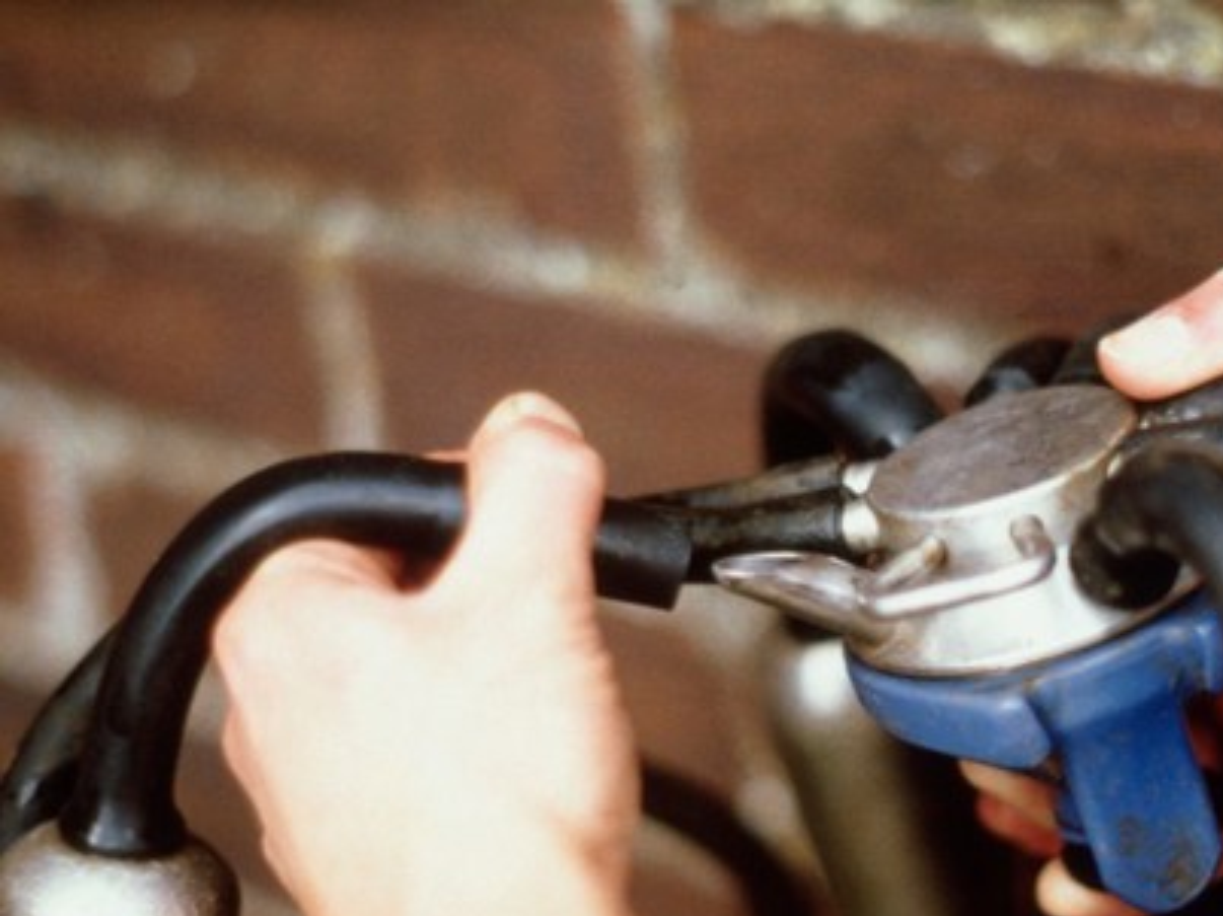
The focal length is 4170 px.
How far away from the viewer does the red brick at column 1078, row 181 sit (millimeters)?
about 989 mm
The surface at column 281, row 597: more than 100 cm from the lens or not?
nope
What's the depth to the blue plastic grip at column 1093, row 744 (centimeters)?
about 75.1 cm
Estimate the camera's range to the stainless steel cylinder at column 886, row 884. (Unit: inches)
about 35.3 in
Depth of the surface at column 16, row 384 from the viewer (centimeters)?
about 124.8 cm
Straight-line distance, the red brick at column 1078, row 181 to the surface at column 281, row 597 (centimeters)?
about 26.8 cm
